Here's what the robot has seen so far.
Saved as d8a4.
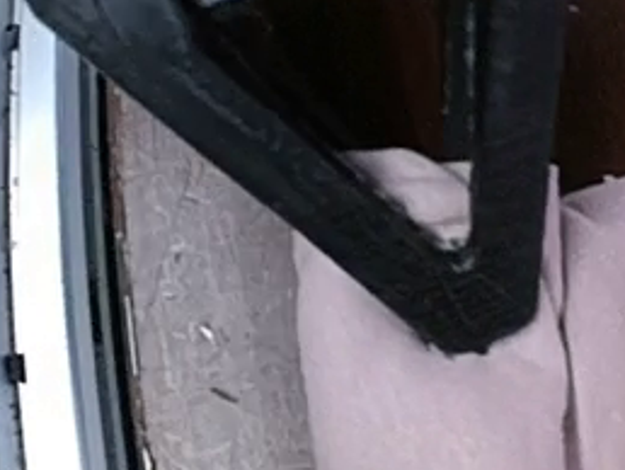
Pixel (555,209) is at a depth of 13.1 cm.
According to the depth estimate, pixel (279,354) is 14.4 cm from the camera.
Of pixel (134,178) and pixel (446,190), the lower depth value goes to pixel (446,190).
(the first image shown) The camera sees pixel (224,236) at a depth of 15.1 cm.
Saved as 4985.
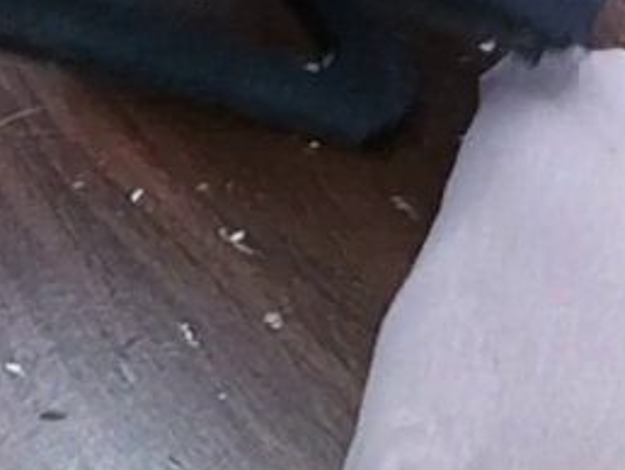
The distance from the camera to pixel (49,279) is 14.3 cm.
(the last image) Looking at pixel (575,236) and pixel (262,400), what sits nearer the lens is pixel (575,236).
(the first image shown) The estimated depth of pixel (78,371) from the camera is 14.8 cm.
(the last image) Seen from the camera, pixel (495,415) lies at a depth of 9.1 cm.
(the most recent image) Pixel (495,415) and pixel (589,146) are 3.7 cm apart.
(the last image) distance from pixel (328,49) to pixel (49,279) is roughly 6.4 cm
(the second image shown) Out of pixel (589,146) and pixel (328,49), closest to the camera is pixel (589,146).
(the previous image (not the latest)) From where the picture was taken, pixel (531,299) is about 11.5 cm away.
